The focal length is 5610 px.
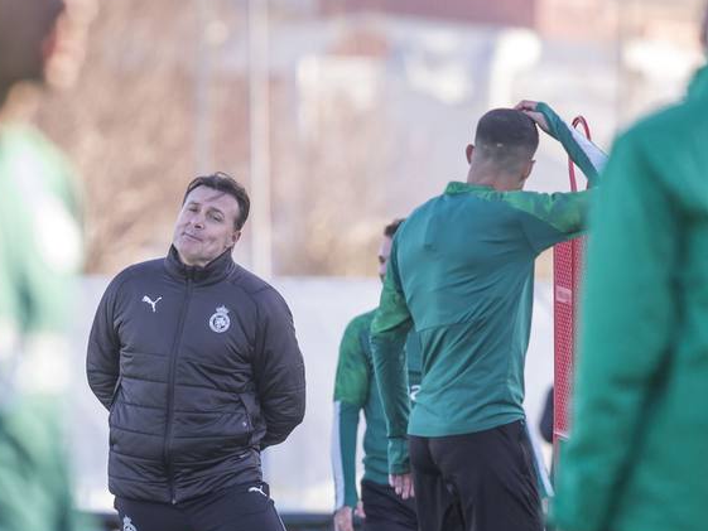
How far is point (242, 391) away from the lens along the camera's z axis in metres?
19.7

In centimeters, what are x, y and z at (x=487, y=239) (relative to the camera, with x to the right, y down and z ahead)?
(43, -9, 1823)

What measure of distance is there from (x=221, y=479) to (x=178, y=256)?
803 millimetres

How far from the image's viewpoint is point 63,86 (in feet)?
26.7

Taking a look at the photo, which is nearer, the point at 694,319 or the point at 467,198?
the point at 694,319

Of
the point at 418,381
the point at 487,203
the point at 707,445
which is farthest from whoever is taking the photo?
the point at 418,381

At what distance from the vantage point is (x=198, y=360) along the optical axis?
63.9ft

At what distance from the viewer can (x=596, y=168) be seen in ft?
56.5

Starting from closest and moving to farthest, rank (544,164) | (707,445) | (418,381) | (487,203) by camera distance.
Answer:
(707,445) < (487,203) < (418,381) < (544,164)

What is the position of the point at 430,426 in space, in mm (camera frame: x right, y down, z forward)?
(252, 529, 18371)

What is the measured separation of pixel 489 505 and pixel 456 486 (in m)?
0.24

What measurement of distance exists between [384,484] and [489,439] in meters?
6.25

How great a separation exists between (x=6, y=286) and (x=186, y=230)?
11520 millimetres

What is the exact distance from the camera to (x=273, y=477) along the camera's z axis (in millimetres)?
42088

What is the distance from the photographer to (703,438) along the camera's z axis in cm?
939

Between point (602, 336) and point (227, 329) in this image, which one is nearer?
point (602, 336)

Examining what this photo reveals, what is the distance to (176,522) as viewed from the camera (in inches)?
762

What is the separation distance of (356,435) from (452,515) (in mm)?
4857

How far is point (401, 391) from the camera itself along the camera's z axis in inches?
791

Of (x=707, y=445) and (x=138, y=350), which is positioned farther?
(x=138, y=350)

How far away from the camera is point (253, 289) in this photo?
65.1ft

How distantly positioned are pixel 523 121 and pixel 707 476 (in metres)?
8.92

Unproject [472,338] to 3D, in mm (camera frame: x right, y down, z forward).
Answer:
(385, 237, 18215)
